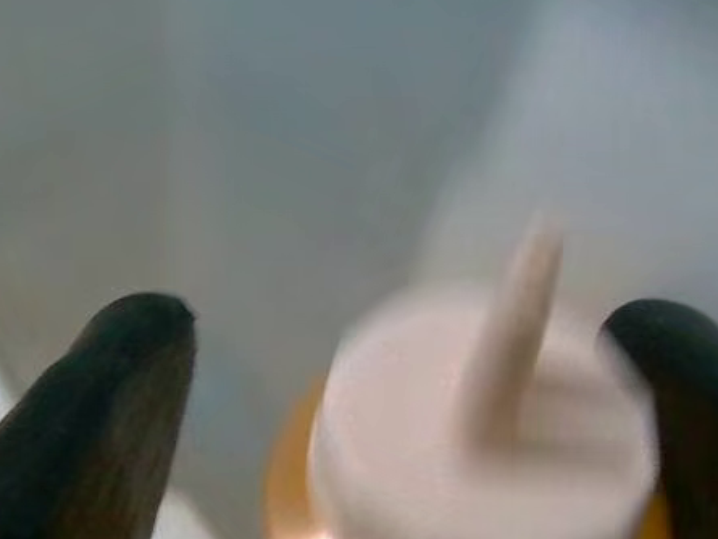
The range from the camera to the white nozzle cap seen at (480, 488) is seven centimetres.
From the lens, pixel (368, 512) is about six centimetres away.
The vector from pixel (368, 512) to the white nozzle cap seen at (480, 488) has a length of one centimetre.
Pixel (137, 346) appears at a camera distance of eight centimetres.
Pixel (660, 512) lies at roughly eight centimetres from the camera.
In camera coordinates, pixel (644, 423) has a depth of eight centimetres.
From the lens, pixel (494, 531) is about six centimetres away.
